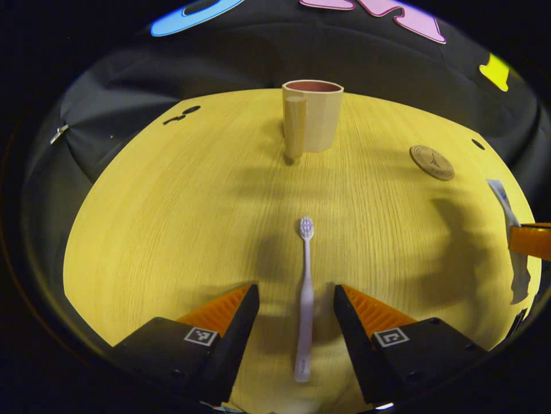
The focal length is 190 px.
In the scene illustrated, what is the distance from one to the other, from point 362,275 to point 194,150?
0.304 m

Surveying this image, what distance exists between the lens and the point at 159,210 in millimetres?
203

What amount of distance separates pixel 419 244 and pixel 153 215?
31.4 centimetres

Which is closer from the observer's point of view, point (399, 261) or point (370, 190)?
point (399, 261)

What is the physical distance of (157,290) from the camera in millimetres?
144

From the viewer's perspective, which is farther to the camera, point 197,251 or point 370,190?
point 370,190

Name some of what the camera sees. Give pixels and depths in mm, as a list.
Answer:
- cup [312, 115]: 185 mm
- toothbrush [305, 293]: 131 mm
- coaster [431, 162]: 215 mm
- counter [172, 207]: 204 mm

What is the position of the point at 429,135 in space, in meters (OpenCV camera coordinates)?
(0.332, -0.185, 0.270)

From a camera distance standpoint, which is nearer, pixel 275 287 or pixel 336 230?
pixel 275 287

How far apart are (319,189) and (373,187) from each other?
0.221 feet

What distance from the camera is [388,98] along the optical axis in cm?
36.1

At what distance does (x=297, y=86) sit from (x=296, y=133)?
104 millimetres

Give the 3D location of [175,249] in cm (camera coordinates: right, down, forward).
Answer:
(-10.8, 5.0, 17.0)

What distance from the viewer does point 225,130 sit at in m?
0.299

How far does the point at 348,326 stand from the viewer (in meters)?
0.088

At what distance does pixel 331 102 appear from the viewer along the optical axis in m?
0.172

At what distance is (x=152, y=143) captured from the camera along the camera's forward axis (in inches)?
12.56

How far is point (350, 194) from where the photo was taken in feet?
0.632
